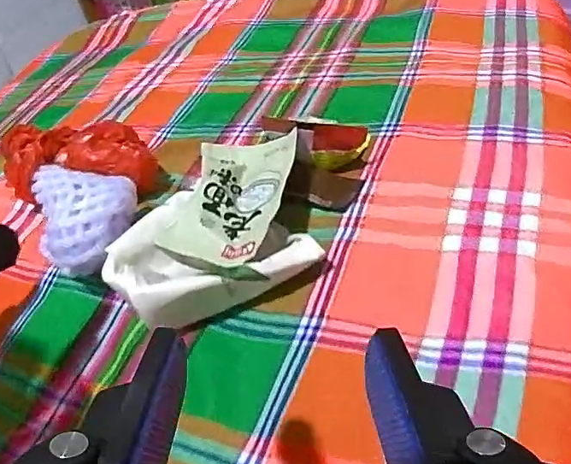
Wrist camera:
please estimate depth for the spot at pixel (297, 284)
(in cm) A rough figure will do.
Roughly 23 cm
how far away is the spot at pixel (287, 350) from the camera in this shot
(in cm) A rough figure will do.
Roughly 21 cm
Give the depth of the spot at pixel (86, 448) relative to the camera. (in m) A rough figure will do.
Roughly 0.08 m
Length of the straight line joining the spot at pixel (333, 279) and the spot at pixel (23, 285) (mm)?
Roughly 185 mm
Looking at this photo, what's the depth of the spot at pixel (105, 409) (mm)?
Roughly 90 mm
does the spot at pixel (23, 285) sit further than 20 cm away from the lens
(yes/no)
Yes
